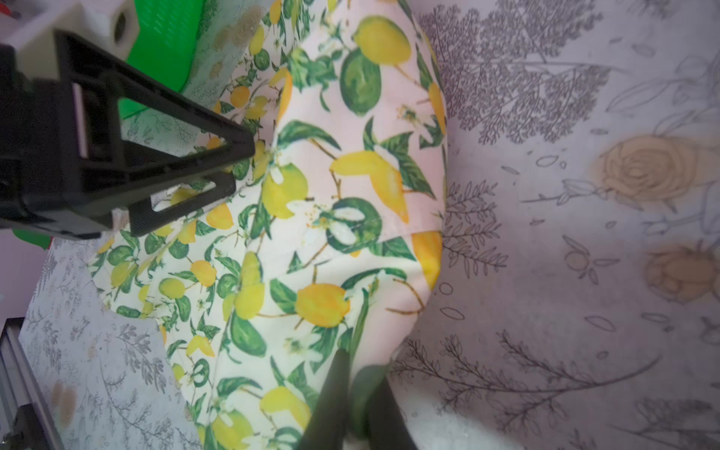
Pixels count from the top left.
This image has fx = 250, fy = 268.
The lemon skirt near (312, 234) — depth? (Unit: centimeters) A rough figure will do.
About 10 cm
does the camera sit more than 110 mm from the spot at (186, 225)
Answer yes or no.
Yes
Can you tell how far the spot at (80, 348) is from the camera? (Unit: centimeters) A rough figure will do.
About 31 cm
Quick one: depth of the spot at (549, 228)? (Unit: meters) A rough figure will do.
About 0.12 m
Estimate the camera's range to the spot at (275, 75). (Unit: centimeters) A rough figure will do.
About 23 cm
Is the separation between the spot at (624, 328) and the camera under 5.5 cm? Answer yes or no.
No
